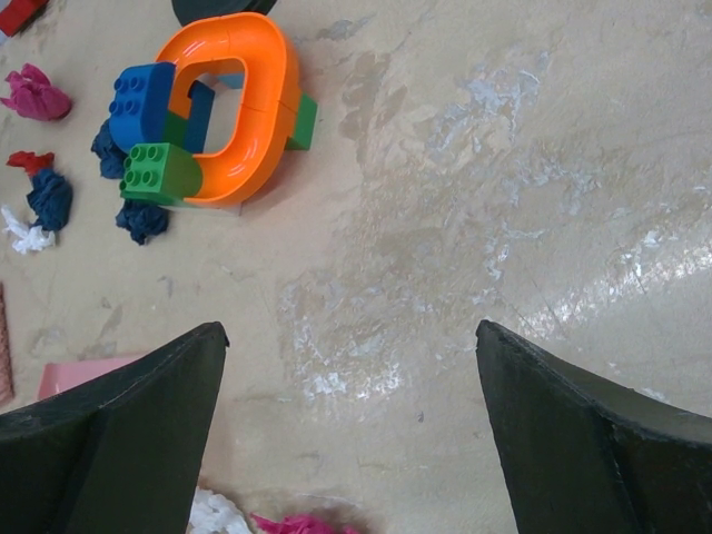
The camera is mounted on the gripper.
**Question:** Turning the picture 90 degrees anticlockwise into portrait, which half would hold the pink dustpan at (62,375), the bottom or top?
**Answer:** bottom

**Question:** Which direction, right or left, do you sweep the green block at (164,171) to get it closer to the gripper, as the camera sees it?
**Answer:** right

**Question:** If the arm jogs its gripper a bit to the left in the camera image, does that move it away from or toward the pink dustpan?
**Answer:** toward

**Question:** Taking the top-left corner as the origin, which would have the minimum y pixel coordinate, the green block at (164,171) or the pink dustpan?
**Answer:** the green block

